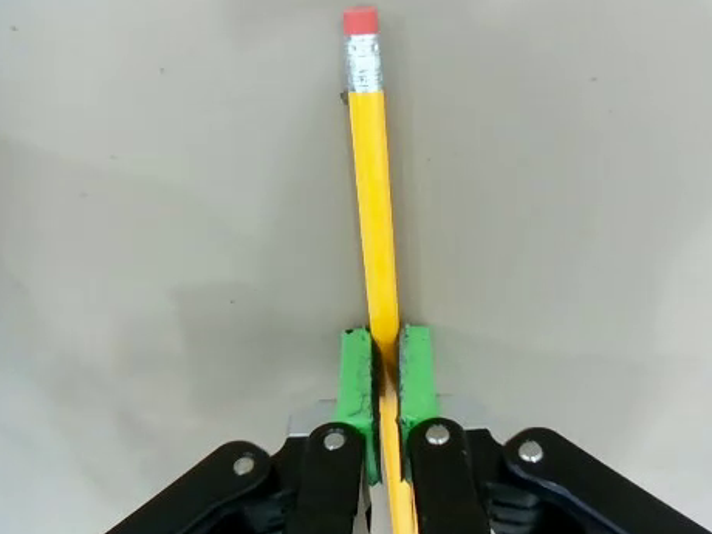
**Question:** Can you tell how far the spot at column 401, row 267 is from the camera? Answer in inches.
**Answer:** 5.4 in.

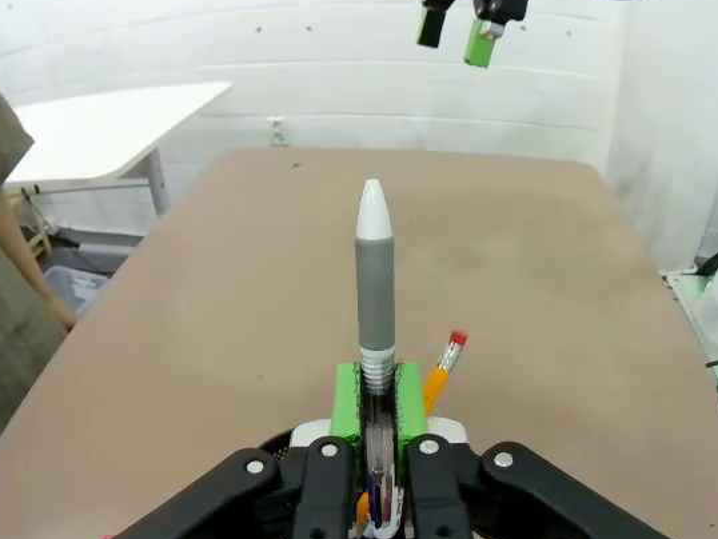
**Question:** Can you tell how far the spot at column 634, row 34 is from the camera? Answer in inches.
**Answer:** 47.3 in.

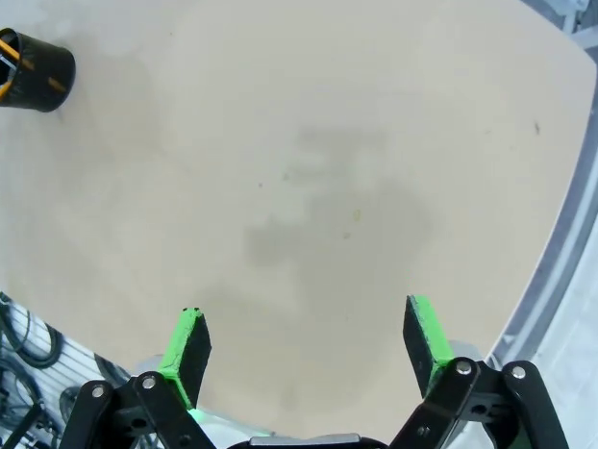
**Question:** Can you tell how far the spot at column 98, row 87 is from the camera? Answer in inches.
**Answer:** 12.4 in.

